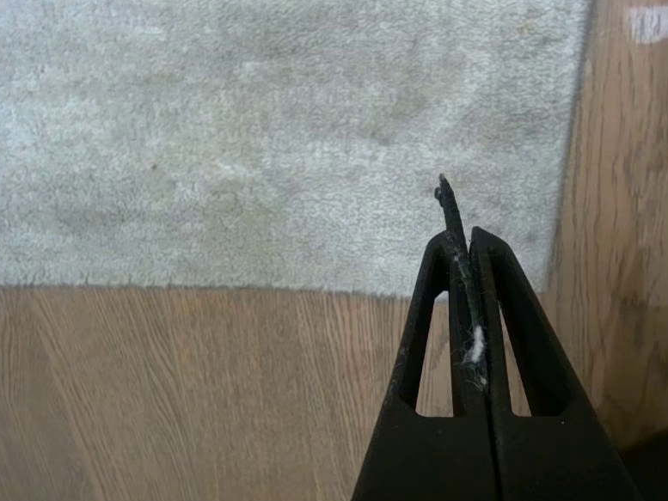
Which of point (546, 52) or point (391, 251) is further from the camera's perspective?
point (391, 251)

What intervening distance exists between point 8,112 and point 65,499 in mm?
437

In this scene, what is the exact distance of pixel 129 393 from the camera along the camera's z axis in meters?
0.597

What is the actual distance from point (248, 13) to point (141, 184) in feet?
0.549

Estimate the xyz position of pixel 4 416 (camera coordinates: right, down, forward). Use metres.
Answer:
(-0.344, 0.177, 0.636)

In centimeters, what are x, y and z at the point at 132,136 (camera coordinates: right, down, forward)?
(-15.9, -9.1, 47.9)

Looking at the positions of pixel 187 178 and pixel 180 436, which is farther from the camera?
pixel 180 436

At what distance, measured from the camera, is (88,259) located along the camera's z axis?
532 mm

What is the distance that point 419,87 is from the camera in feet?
1.378

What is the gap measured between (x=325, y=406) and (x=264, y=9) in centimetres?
36.4

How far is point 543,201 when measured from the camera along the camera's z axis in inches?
17.07

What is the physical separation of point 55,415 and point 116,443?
0.222 feet

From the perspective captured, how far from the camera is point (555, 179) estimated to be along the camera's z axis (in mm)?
430

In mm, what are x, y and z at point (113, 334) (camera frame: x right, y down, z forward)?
(-210, 82, 571)

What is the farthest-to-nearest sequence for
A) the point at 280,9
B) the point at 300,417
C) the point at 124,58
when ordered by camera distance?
the point at 300,417 → the point at 124,58 → the point at 280,9

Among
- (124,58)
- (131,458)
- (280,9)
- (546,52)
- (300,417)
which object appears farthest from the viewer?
(131,458)

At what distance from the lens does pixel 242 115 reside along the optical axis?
456 millimetres

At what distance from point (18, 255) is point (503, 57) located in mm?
453

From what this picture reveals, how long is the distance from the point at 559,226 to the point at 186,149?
0.315 m

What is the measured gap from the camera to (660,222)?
0.438 metres

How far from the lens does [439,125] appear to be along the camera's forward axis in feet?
1.388

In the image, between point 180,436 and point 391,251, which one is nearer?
point 391,251

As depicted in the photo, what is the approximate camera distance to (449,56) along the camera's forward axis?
0.407 m
